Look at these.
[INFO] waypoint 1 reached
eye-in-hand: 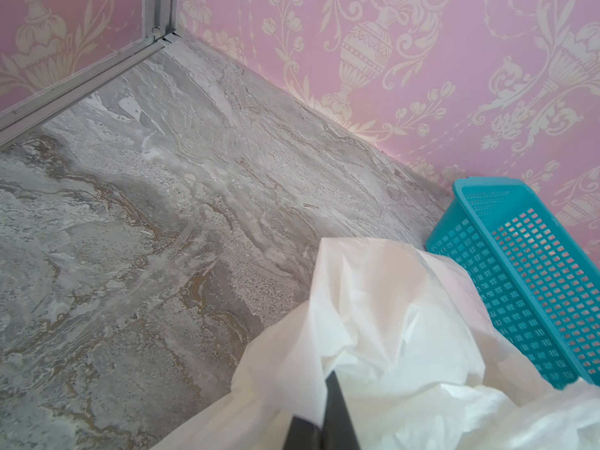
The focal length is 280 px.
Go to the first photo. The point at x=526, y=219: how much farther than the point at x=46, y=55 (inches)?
5.2

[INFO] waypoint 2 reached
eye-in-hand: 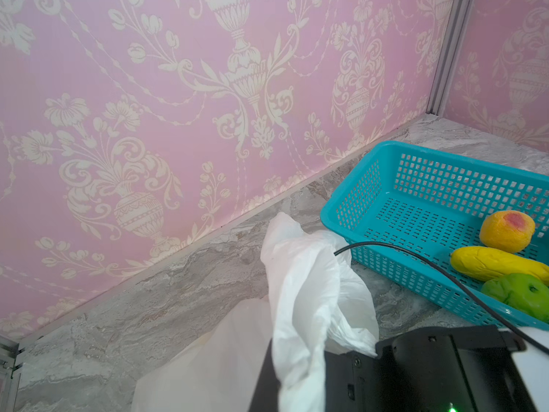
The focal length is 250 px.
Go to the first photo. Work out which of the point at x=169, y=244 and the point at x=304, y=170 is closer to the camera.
point at x=169, y=244

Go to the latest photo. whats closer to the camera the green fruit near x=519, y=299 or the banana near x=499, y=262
green fruit

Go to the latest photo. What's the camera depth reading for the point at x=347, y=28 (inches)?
20.8

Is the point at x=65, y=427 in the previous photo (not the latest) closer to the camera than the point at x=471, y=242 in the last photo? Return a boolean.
true

